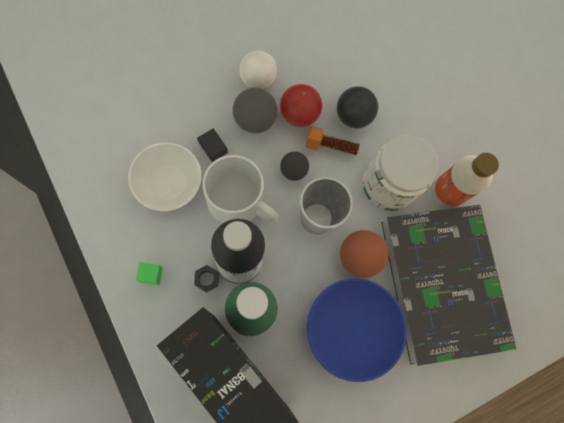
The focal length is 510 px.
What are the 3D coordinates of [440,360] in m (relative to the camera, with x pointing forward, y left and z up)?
(0.678, -0.212, -0.200)

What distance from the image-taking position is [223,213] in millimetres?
673

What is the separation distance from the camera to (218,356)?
49.5 cm

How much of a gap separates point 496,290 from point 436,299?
88 mm

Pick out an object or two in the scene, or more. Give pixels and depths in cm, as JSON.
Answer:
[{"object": "book", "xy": [447, 285], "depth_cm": 70.4}, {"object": "block", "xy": [212, 144], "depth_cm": 74.4}, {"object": "ball", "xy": [295, 166], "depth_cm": 72.2}, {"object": "bowl", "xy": [356, 330], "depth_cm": 70.8}]

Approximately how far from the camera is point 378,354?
695 millimetres

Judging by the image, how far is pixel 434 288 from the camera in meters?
0.702

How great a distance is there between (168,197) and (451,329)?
439 millimetres

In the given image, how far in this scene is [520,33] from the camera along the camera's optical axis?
0.852m

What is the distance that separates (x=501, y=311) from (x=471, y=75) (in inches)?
15.01

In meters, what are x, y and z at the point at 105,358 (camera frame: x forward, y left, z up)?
(1.402, 0.489, -0.407)

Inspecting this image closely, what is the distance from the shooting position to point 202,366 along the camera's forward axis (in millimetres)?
492

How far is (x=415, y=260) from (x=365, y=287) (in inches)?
3.15

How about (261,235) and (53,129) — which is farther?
(53,129)

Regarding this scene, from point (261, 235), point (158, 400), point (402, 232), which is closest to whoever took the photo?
point (261, 235)

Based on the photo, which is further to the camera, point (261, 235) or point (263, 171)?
point (263, 171)

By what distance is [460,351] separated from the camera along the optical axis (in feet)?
2.242

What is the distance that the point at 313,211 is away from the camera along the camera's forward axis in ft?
2.449
